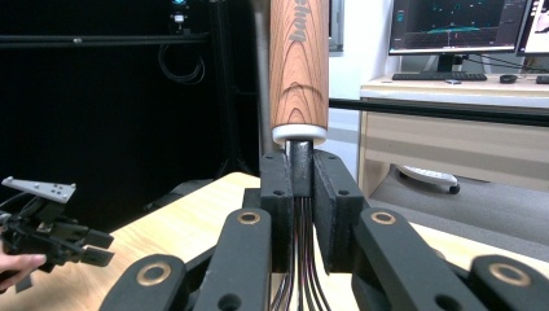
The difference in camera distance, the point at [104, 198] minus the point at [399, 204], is -0.25 metres.
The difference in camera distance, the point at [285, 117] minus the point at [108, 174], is -1.33 metres.
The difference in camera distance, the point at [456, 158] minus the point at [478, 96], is 0.19 metres.
